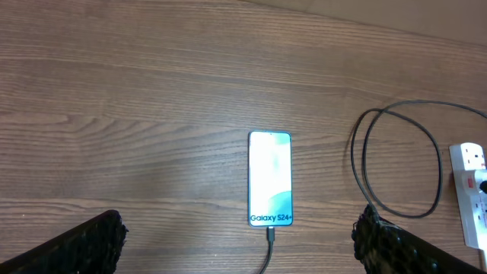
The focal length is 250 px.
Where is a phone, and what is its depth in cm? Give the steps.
Location: (269, 143)
Opposite edges: (269, 131), (271, 225)
Apparent size = √((271 - 269)² + (225 - 131)²) = 94 px
Actual size ≈ 15.5 cm
Depth = focal length × actual size / apparent size = 250 × 15.5 / 94 = 41.2 cm
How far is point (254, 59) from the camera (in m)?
0.46
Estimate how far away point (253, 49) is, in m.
0.46
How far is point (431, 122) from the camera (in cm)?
52.7
